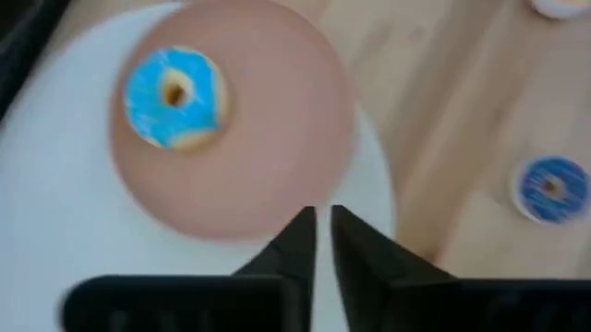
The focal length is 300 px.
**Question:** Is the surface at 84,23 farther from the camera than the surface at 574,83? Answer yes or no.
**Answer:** yes

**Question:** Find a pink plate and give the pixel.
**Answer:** 268,147

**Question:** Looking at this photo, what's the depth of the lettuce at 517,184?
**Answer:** I can't see the lettuce here.

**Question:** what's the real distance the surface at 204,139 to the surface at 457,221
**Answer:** 20.4 cm

